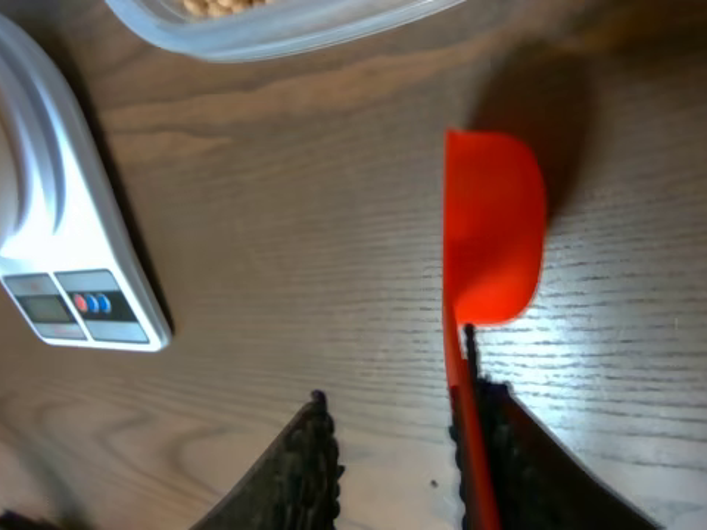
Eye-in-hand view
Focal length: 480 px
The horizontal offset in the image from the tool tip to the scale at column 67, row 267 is 21 cm to the left.
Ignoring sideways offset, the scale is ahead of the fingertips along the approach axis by 20 cm.
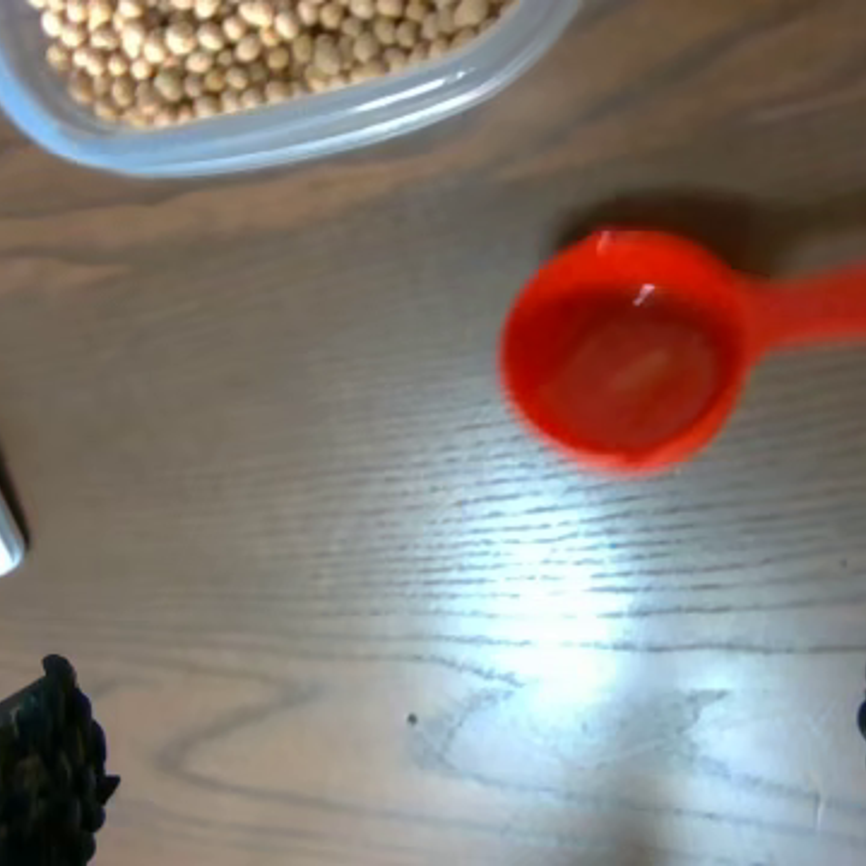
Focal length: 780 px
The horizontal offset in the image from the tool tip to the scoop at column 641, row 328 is 5 cm to the right.
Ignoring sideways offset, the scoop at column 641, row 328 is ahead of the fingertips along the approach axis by 15 cm.
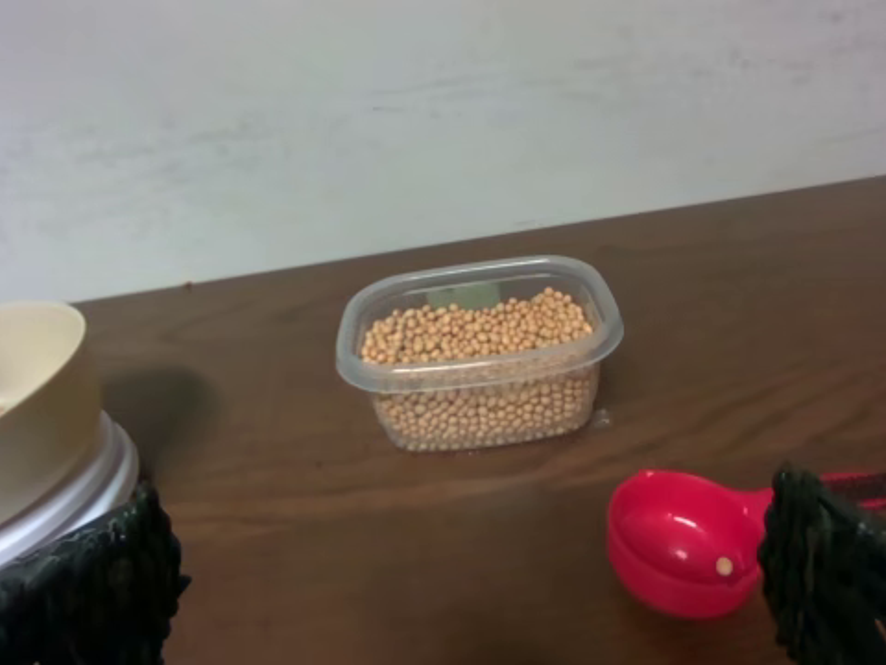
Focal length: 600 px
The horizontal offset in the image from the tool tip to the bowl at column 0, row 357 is 29 cm to the left.
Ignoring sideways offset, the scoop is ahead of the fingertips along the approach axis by 14 cm.
